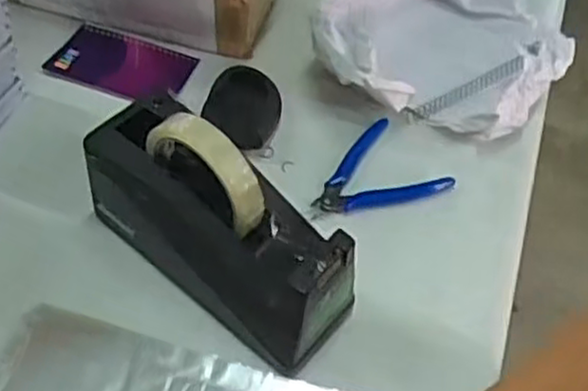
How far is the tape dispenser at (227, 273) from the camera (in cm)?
51.3
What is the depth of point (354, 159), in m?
0.613
